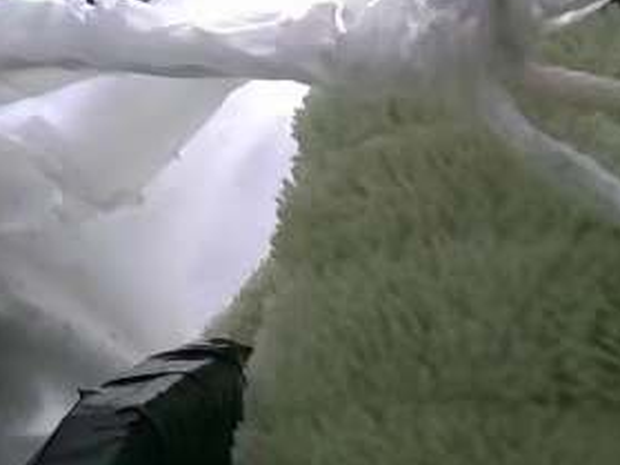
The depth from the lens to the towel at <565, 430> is 0.064 metres.
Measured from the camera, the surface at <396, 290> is 0.071 metres away.
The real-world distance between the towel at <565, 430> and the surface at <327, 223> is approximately 0.027 metres.
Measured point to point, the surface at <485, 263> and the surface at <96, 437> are 0.033 metres apart.
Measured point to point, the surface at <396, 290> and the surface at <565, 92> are 0.021 metres apart.
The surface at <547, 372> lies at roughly 0.064 metres from the camera.
